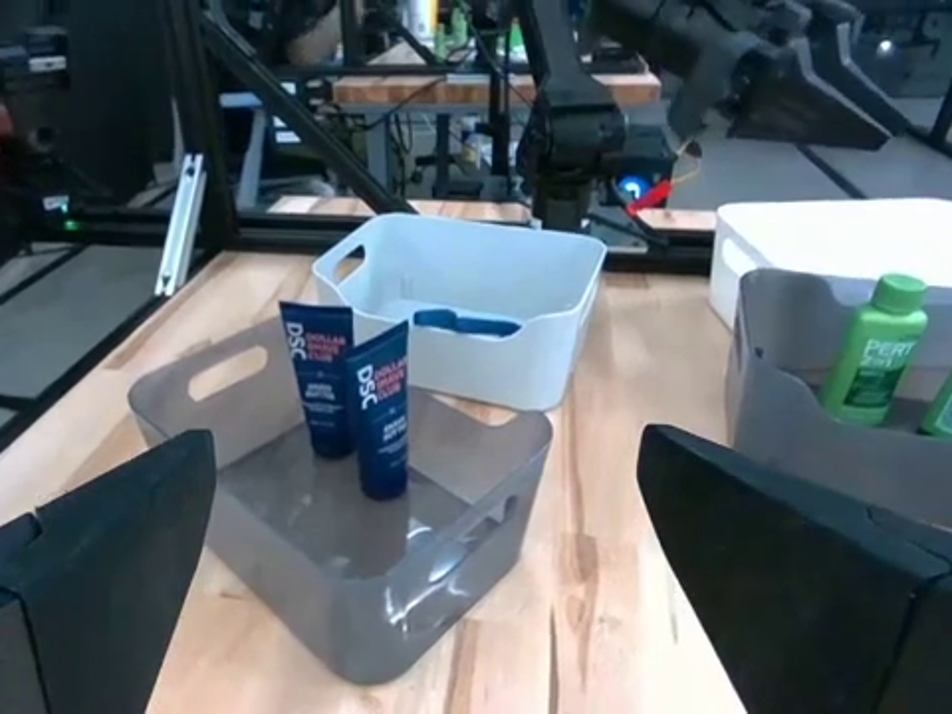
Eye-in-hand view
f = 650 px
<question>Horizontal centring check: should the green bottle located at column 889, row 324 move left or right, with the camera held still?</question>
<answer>left</answer>
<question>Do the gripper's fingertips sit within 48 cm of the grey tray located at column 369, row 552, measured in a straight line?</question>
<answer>yes</answer>
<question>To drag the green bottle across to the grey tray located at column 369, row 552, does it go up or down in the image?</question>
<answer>down</answer>
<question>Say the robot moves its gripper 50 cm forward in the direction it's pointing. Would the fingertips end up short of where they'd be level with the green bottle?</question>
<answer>no</answer>
